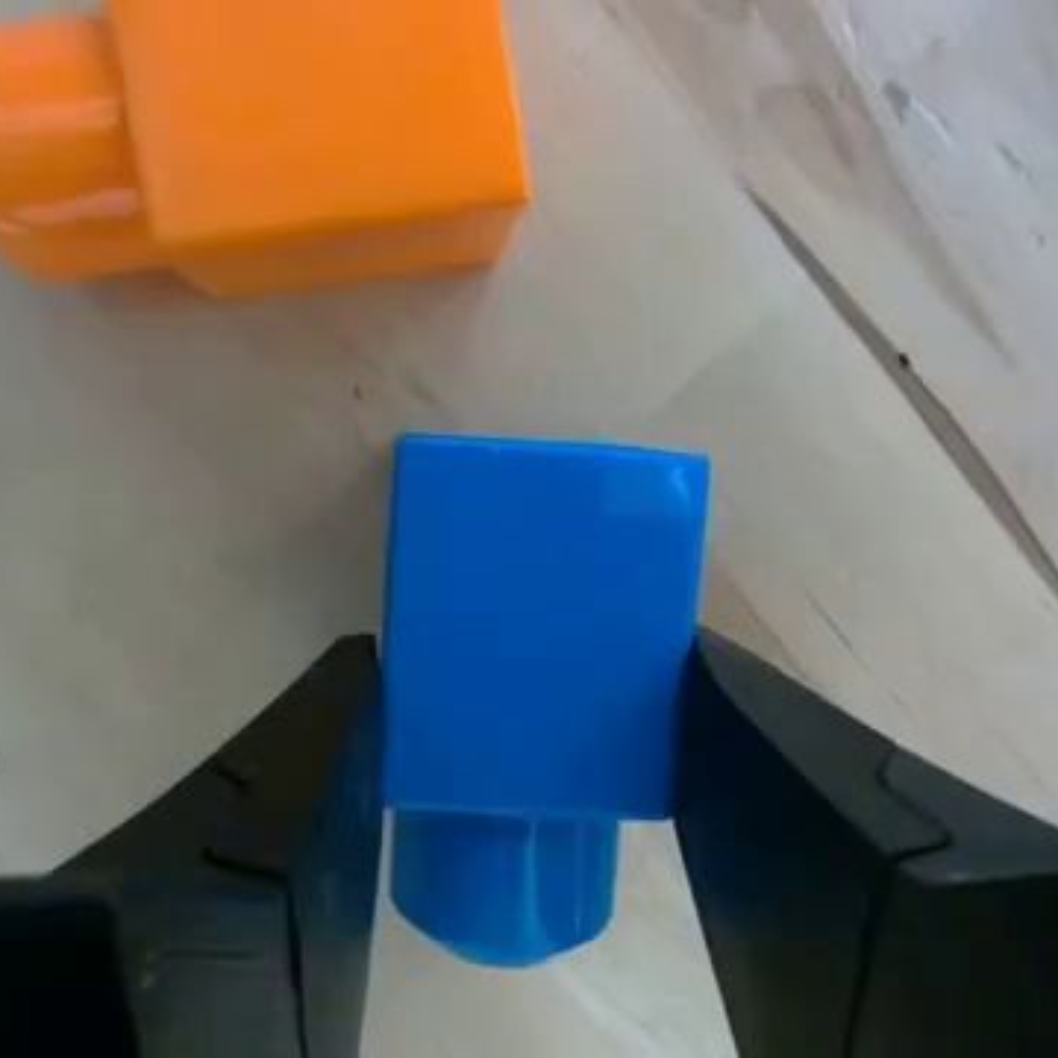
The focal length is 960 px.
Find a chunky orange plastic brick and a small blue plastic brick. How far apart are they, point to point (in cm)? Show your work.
Chunky orange plastic brick: at (265, 145), depth ≈ 9.1 cm
Small blue plastic brick: at (548, 533), depth ≈ 9.4 cm
Offset across the image ≈ 4.6 cm
Depth offset = 9.4 - 9.1 = 0.3 cm
Distance = sqrt(offset across the image^2 + depth offset^2) = sqrt(4.6^2 + 0.3^2) = 4.6 cm
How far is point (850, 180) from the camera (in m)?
0.12
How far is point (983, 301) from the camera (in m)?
0.13
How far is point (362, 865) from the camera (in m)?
0.09
